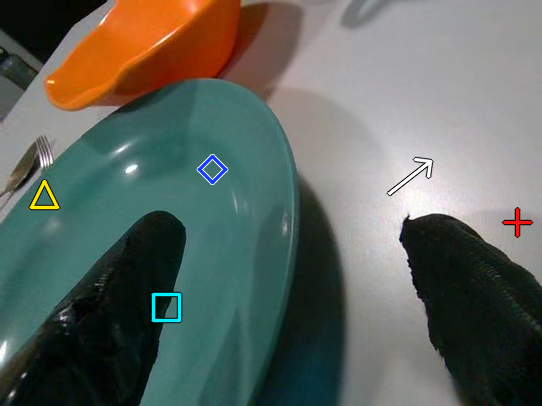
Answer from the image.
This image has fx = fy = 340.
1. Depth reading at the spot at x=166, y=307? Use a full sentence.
Seen from the camera, the spot at x=166, y=307 lies at a depth of 84 mm.
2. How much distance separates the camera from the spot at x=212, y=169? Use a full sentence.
The picture puts the spot at x=212, y=169 at a depth of 167 mm.
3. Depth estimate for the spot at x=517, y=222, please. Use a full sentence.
The spot at x=517, y=222 has a depth from the camera of 98 mm.
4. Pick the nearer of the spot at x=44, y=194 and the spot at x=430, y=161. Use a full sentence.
In this photo, of the spot at x=44, y=194 and the spot at x=430, y=161, the one closer to the camera is the spot at x=430, y=161.
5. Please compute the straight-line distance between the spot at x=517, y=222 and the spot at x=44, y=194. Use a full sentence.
The real-world distance between the spot at x=517, y=222 and the spot at x=44, y=194 is approximately 243 mm.
